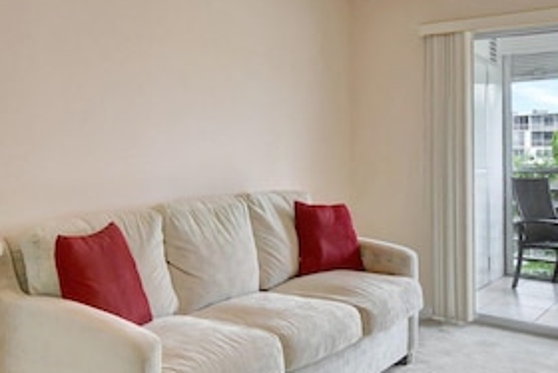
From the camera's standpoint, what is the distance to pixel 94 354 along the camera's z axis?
1.94 m

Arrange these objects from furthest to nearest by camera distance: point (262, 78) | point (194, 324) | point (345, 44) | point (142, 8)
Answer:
point (345, 44) > point (262, 78) > point (142, 8) > point (194, 324)

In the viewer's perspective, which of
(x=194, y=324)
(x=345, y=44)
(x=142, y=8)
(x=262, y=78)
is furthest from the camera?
(x=345, y=44)

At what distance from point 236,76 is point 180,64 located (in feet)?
1.63

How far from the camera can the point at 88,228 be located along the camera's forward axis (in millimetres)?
2619

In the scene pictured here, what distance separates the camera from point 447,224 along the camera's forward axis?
4443 millimetres

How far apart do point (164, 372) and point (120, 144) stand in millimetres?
1375

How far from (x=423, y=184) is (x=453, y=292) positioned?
815 mm

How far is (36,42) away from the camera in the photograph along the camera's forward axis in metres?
2.63

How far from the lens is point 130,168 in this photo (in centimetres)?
309

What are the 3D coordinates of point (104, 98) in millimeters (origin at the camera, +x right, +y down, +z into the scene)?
(-875, -442, 2936)

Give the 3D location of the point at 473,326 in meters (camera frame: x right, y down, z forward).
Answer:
(1.38, 0.98, 4.34)

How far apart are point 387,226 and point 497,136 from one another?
107cm

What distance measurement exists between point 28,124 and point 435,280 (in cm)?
311

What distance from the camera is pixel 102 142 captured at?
2.94 meters

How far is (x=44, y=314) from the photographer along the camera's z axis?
6.87 ft

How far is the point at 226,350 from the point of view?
2236mm

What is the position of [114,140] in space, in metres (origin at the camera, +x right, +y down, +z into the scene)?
(-0.84, -0.24, 3.00)

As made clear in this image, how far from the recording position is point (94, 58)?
2876 mm

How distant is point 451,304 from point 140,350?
3111mm

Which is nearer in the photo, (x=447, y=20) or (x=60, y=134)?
(x=60, y=134)

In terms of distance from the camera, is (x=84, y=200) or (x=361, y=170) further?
(x=361, y=170)

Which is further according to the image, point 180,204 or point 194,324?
point 180,204
